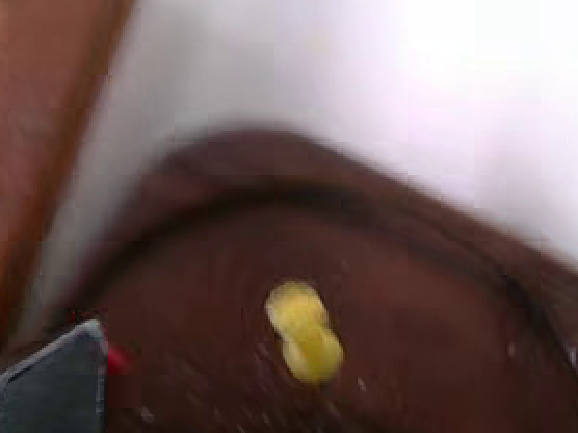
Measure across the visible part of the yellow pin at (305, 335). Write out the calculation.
Physical size ≈ 1.6 cm
Endpoints: (284, 283), (324, 380)
Size in pixels = √((324 - 284)² + (380 - 283)²) = 105 px
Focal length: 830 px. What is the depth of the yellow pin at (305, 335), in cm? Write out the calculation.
Distance from the camera = focal length · physical size / size in pixels = 830 · 1.6 / 105 = 12.6 cm
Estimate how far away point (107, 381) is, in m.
0.12
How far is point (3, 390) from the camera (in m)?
0.08
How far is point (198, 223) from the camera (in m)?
0.13
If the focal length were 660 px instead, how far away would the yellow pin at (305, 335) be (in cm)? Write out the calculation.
Distance from the camera = focal length · physical size / size in pixels = 660 · 1.6 / 105 = 10.1 cm
